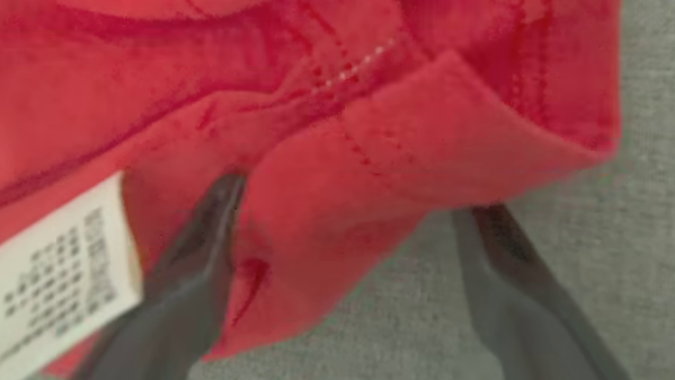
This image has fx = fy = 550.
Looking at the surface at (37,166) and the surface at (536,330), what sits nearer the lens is the surface at (536,330).
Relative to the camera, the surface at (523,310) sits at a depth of 7.7 centimeters.
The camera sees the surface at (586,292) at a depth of 9.7 centimeters.
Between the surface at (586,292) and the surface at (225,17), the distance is 7.9 centimeters.
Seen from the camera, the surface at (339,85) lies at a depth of 9.1 centimeters.
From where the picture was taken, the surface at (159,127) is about 9.7 centimeters away.
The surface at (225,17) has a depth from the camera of 9.4 centimeters.
